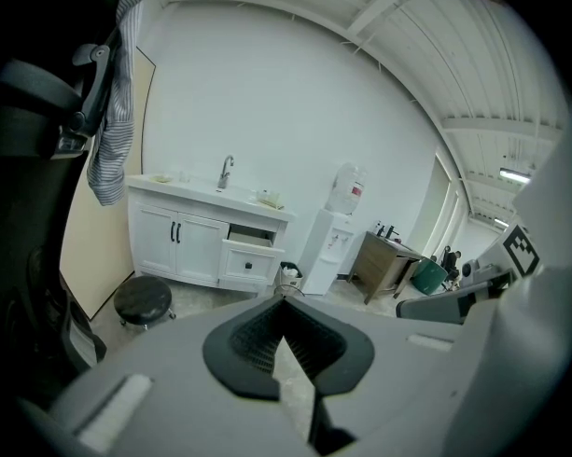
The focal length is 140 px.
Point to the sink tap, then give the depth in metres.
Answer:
[227,170], 0.967 metres

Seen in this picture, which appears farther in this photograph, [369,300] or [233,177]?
[369,300]

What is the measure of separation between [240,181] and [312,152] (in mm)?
676

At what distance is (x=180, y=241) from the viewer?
0.70 metres

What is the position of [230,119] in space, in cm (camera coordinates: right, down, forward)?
(-43.3, -85.6, 89.5)

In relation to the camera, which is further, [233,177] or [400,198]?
[400,198]

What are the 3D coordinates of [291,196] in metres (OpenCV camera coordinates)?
(0.051, -0.292, 1.253)

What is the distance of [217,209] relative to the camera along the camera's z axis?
2.297 ft

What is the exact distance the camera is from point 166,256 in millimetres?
707

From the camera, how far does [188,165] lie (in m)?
0.94

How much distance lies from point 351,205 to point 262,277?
3.162ft

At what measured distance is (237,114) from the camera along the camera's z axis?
89.3cm

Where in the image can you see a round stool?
(143, 297)

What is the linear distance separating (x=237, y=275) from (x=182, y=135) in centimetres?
114.8

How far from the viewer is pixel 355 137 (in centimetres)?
118.3

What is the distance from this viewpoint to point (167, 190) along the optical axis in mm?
569

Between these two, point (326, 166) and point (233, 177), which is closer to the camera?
point (233, 177)

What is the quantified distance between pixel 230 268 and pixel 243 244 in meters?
0.14

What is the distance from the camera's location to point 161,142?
799 mm
